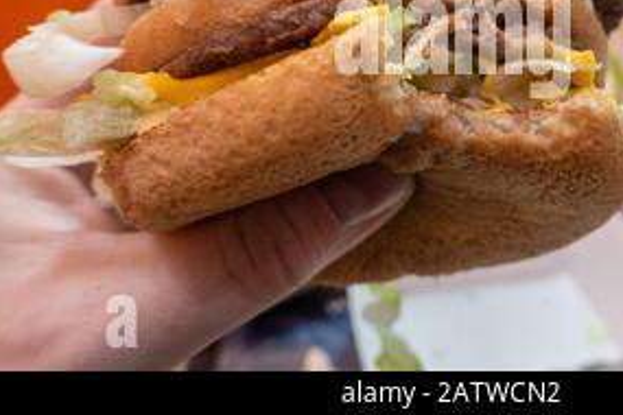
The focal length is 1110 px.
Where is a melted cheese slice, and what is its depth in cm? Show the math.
Location: (202, 81)
Opposite edges: (151, 88), (283, 57)
Span in the image = sqrt((283 - 151)^2 + (88 - 57)^2) = 136 px
True span: about 2.9 cm
Depth = focal length * true span / span in the image = 1110 * 2.9 / 136 = 23.7 cm
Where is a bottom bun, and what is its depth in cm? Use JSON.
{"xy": [497, 186], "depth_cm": 26.5}
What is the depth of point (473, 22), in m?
0.250
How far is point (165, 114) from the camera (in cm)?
23.6
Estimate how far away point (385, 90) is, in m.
0.225
